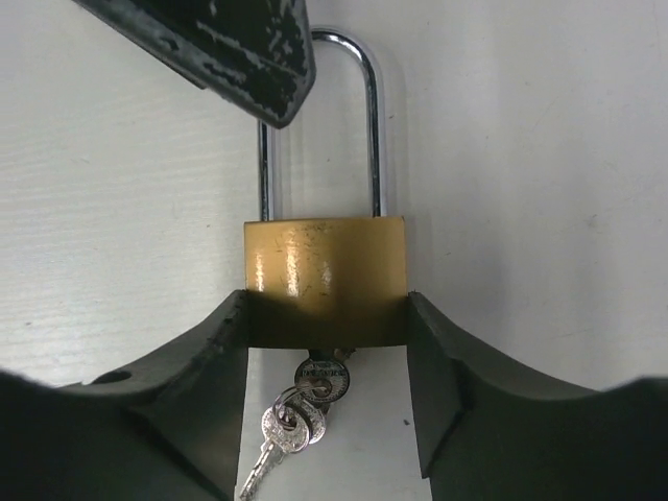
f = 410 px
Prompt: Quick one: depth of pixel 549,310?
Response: Around 14.8 centimeters

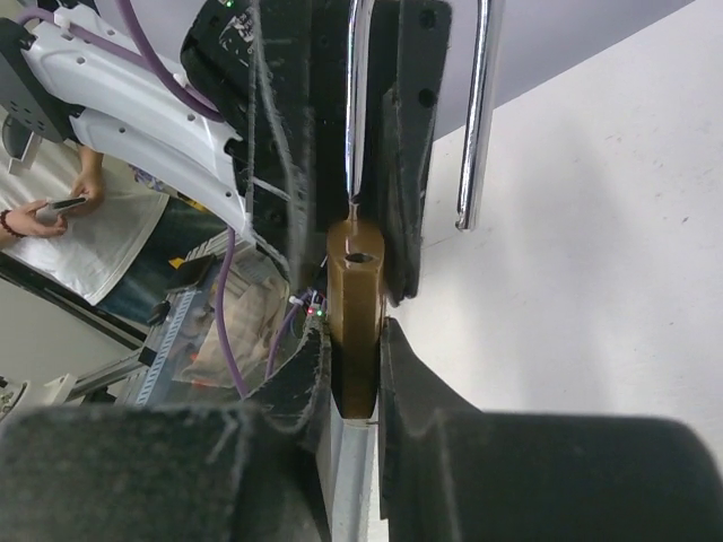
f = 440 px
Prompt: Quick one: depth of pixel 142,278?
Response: Around 156.1 centimeters

